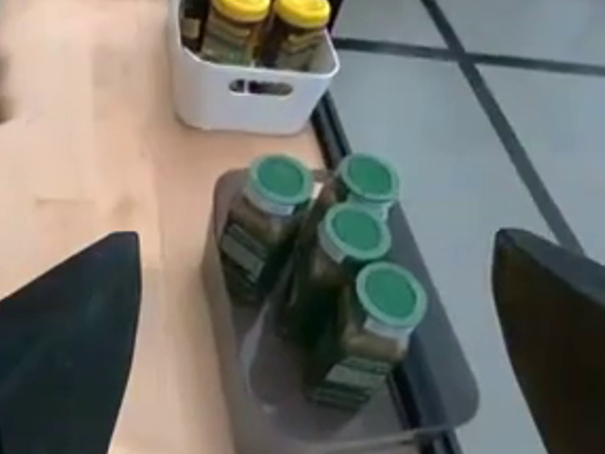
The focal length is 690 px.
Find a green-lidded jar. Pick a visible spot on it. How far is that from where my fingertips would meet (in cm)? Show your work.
Where the fingertips would meet: at (313, 260), depth ~ 10.9 cm
Green-lidded jar: at (383, 304), depth ~ 40.0 cm
Forward = object depth - fingertip depth = 40.0 - 10.9 = 29.1 cm
Right of the fingertips ~ 6.9 cm
Down from the fingertips ~ 7.6 cm
Distance = sqrt(forward**2 + right**2 + down**2) = sqrt(29.1**2 + 6.9**2 + 7.6**2) = 30.9 cm
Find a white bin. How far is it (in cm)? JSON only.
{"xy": [217, 105], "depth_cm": 60.1}
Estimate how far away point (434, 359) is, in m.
0.447
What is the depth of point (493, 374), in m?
1.527
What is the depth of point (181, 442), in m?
0.426
